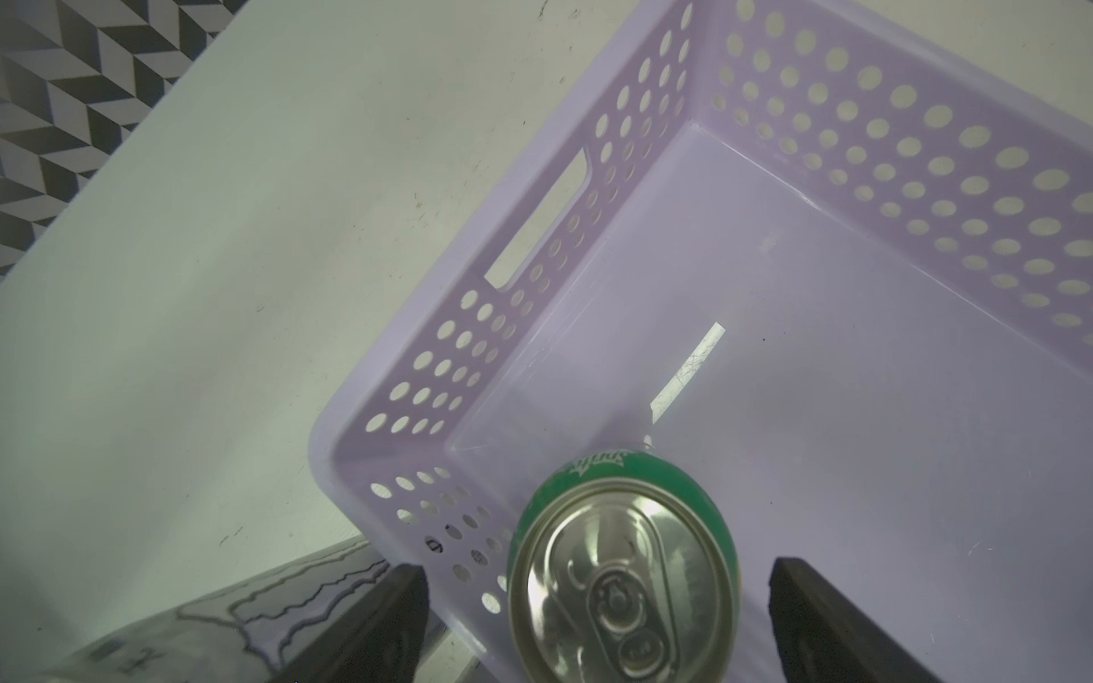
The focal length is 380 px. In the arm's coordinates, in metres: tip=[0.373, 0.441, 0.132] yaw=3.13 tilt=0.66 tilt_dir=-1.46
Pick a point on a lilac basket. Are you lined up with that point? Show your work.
Lilac basket: at (821, 231)
Spot straight below the gripper: (597, 501)
Offset right in the image ≈ 0.119 m
Offset up in the image ≈ 0.133 m
Image right, in the arm's axes = (cos(yaw), sin(yaw)) = (cos(3.13), sin(3.13)) = (-1.000, 0.012)
Image up, in the arm's axes = (-sin(yaw), cos(yaw)) = (-0.012, -1.000)
Move = offset right · image right + offset up · image up = 0.119 · (-1.000, 0.012) + 0.133 · (-0.012, -1.000) = (-0.121, -0.132) m
Goal = tip + move = (0.373, 0.441) + (-0.121, -0.132) = (0.252, 0.309) m
Length of the move = √((-0.121)² + (-0.132)²) = 0.179 m
Lined up (within 0.02 m)? 0.179 ≥ 0.02, so no
